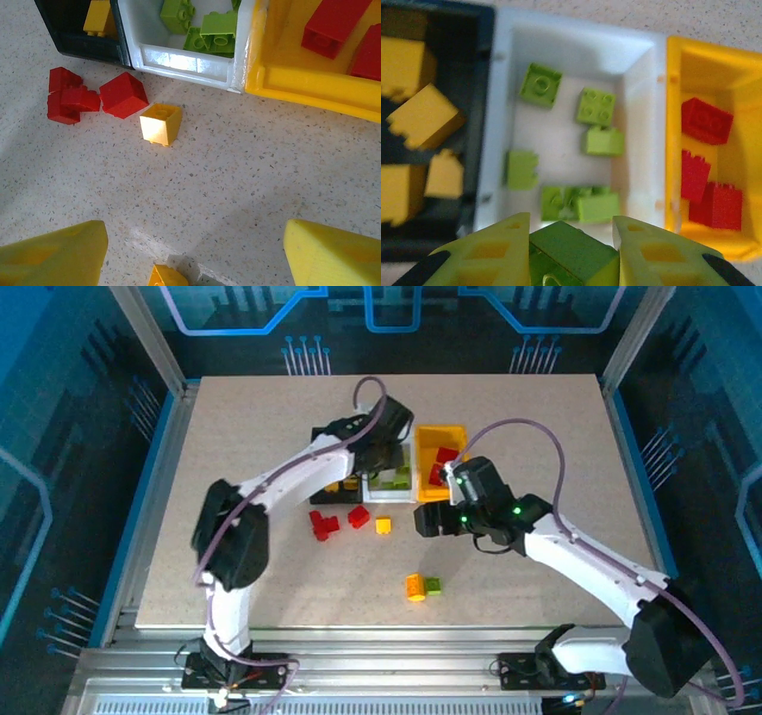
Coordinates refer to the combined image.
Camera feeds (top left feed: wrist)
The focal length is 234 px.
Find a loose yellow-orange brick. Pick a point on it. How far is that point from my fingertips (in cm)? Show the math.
Where the fingertips would meet: at (194, 231), depth ≈ 9.3 cm
Loose yellow-orange brick: at (161, 123), depth ≈ 22.6 cm
Ahead = object depth - fingertip depth = 22.6 - 9.3 = 13.3 cm
Right of the fingertips ≈ -3.0 cm
Down from the fingertips ≈ -5.6 cm
Distance = √(ahead² + right² + down²) = √(13.3² + (-3.0)² + (-5.6)²) = 14.7 cm
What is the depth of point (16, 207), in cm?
31.7
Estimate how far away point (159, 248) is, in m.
0.238
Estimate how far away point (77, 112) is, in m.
0.298
